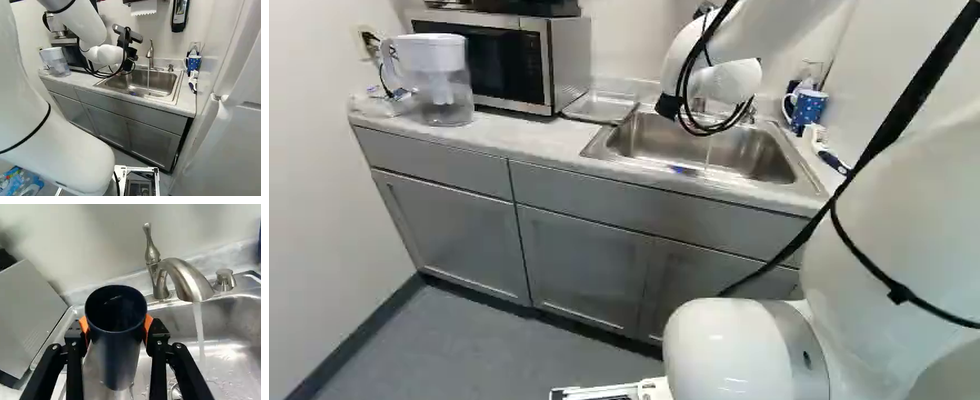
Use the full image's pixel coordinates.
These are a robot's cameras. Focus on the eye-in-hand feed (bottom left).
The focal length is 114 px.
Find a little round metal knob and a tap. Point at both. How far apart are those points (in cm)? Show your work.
Little round metal knob: pixel (224, 279), depth ≈ 34.9 cm
Tap: pixel (187, 278), depth ≈ 18.6 cm
Offset across the image ≈ 22.3 cm
Depth offset = 34.9 - 18.6 = 16.3 cm
Distance = sqrt(offset across the image^2 + depth offset^2) = sqrt(22.3^2 + 16.3^2) = 27.6 cm
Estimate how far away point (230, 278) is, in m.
0.320
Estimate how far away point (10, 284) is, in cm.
39.7
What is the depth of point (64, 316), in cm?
58.3
